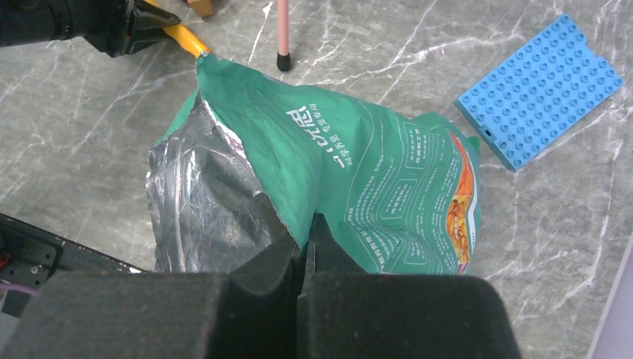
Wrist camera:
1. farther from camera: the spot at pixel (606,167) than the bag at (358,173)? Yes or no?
Yes.
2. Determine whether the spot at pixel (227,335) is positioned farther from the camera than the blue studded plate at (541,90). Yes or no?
No.
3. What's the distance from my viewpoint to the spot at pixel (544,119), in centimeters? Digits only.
44.1
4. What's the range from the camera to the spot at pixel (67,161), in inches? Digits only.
18.6
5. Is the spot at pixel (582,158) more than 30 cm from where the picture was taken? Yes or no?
Yes.
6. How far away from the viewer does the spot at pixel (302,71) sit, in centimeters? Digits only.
46.8
